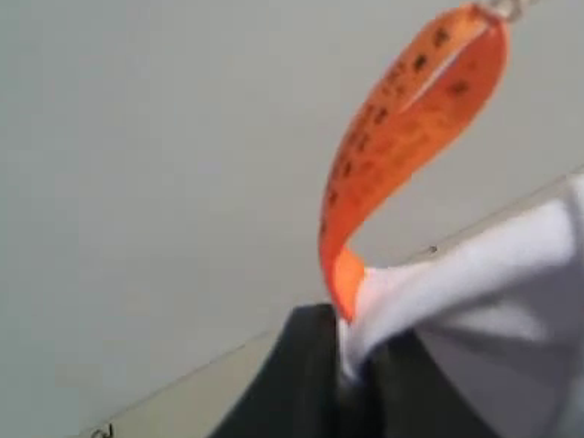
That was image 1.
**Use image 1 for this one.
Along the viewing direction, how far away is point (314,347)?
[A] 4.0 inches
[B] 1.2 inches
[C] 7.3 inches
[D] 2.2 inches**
A

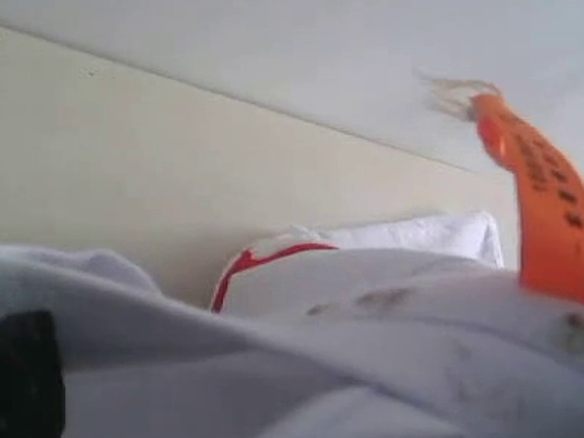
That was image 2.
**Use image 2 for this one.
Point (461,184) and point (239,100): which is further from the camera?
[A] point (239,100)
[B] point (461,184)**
B

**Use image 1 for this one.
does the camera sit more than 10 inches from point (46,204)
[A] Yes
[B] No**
A

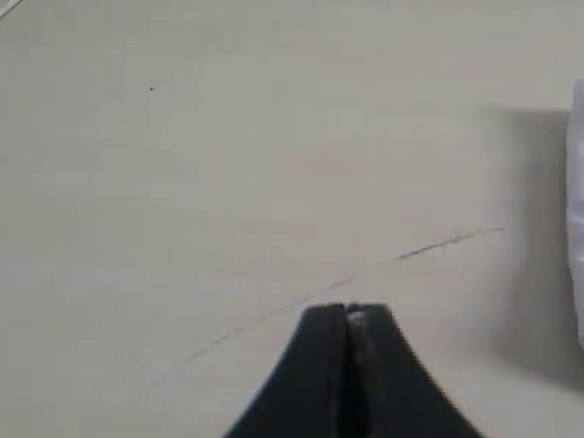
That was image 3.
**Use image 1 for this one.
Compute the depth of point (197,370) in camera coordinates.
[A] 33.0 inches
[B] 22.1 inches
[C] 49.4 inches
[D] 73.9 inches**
A

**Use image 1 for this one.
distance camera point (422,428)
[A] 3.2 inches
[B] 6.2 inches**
A

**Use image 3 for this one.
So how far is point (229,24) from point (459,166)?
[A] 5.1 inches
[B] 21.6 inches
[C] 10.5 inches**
C

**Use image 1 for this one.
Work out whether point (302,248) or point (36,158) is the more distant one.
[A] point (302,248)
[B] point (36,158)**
A

